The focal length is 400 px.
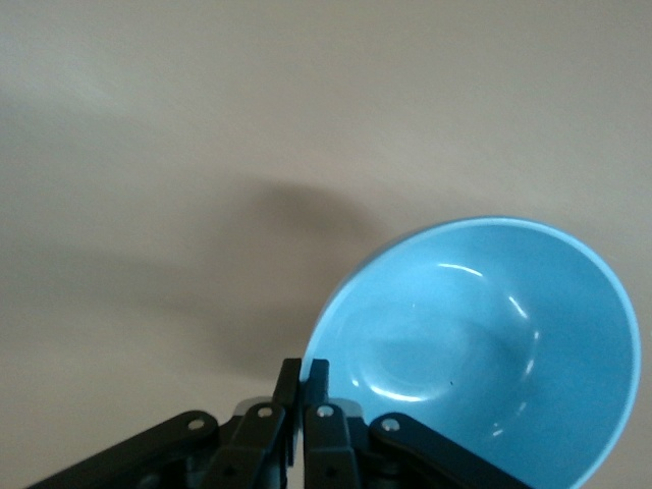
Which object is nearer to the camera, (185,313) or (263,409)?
(263,409)

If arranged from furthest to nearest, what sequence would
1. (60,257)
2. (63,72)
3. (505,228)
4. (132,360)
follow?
(132,360), (60,257), (63,72), (505,228)

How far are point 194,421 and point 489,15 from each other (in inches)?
10.56

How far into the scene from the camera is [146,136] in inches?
8.85

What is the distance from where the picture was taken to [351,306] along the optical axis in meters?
0.176

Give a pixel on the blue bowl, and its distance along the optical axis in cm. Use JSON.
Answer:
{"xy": [490, 340], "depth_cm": 18.6}

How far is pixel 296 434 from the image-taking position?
13.7 centimetres

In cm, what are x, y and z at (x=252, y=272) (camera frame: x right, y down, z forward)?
(-4.9, 1.5, 25.2)

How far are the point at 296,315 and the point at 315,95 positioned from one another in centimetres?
13.9

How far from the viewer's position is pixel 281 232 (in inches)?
9.83

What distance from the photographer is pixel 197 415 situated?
11.4 centimetres

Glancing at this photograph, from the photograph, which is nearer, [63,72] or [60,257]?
[63,72]

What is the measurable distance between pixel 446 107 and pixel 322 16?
93mm

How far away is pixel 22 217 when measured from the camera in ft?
0.735

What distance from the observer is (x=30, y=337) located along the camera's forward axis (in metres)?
0.240

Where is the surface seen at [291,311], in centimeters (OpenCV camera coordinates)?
(-2.5, 4.1, 26.2)

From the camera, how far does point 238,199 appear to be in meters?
0.241

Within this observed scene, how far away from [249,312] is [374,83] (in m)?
0.164
